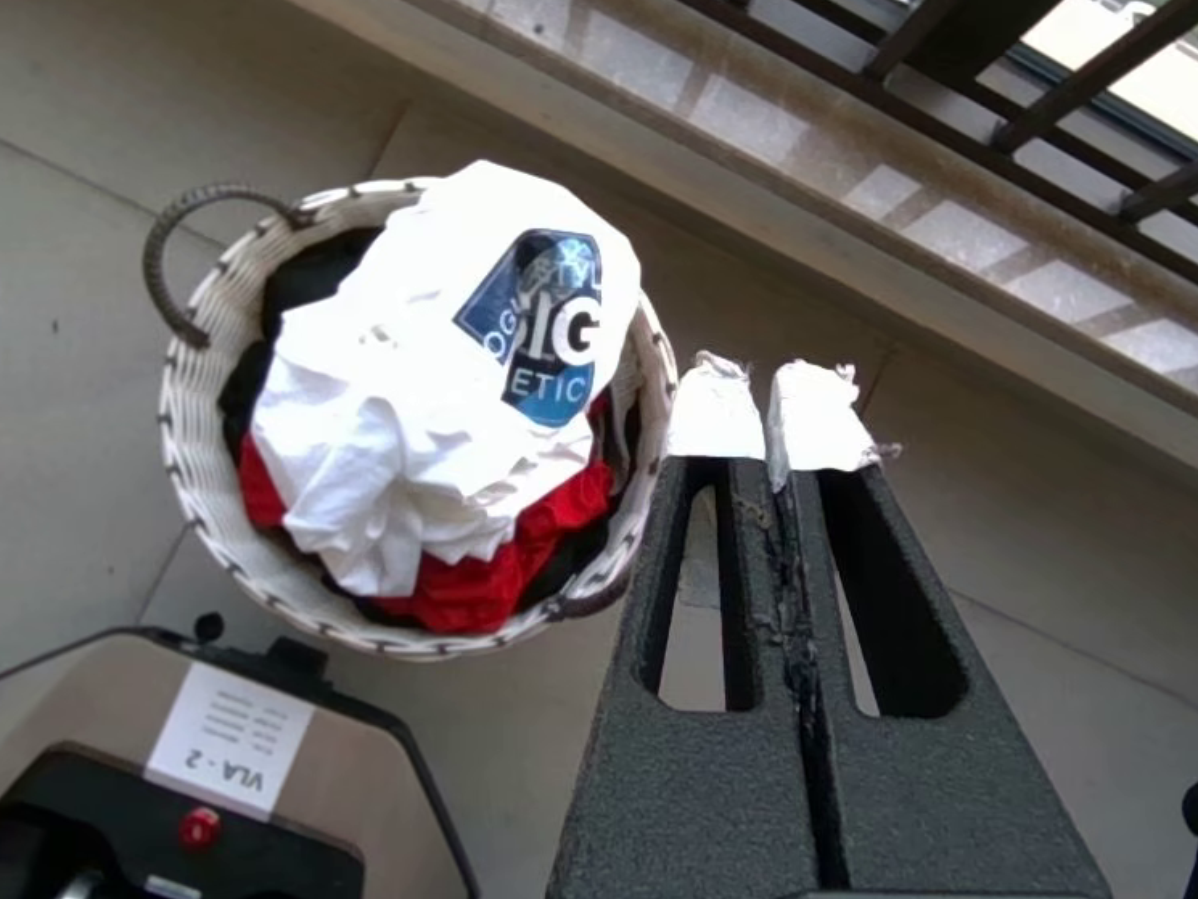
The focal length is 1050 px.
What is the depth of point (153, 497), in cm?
111.6
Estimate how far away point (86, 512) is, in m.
1.105
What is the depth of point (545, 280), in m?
0.716
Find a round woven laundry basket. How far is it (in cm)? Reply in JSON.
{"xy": [270, 568], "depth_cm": 82.1}
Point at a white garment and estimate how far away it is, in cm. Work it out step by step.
Location: (443, 370)
Edges: (290, 531), (605, 223)
Size in pixels = √((605 − 290)² + (531 − 223)²) = 441 px
True size ≈ 30.7 cm
Distance from the camera = focal length × true size / size in pixels = 1050 × 30.7 / 441 = 73.1 cm
